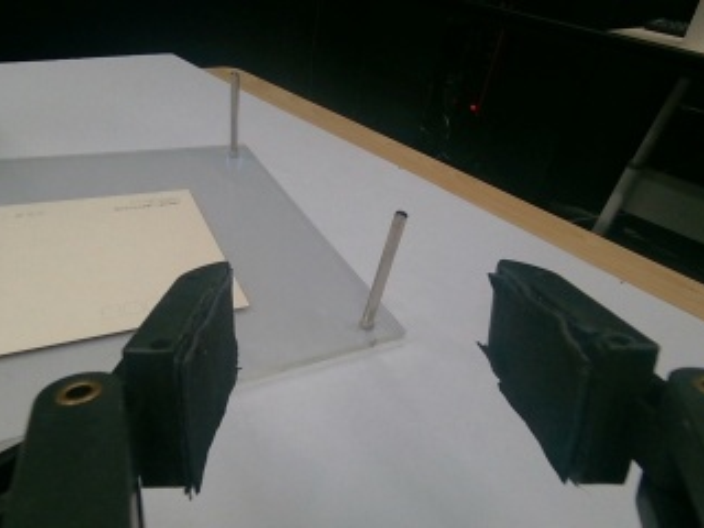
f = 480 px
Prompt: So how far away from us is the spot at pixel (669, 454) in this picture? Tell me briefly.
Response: The range from the camera to the spot at pixel (669, 454) is 6.3 centimeters.

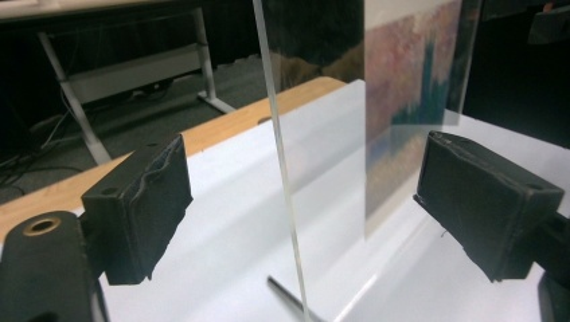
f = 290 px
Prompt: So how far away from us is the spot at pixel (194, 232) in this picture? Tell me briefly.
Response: The range from the camera to the spot at pixel (194, 232) is 32.0 centimeters.

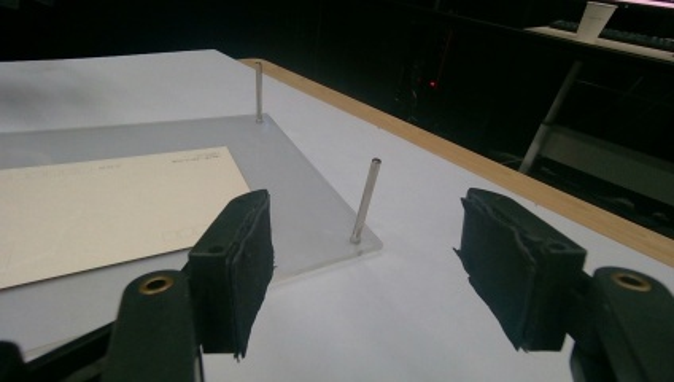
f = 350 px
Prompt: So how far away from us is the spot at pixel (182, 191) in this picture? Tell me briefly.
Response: The range from the camera to the spot at pixel (182, 191) is 27.2 centimeters.

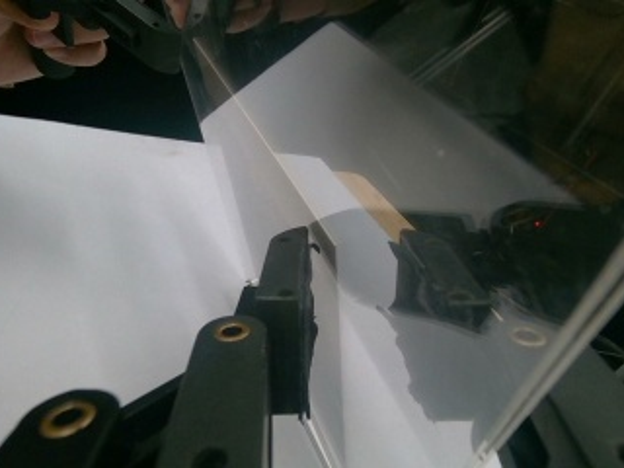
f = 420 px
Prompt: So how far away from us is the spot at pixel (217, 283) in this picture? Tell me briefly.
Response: The range from the camera to the spot at pixel (217, 283) is 39.3 centimeters.

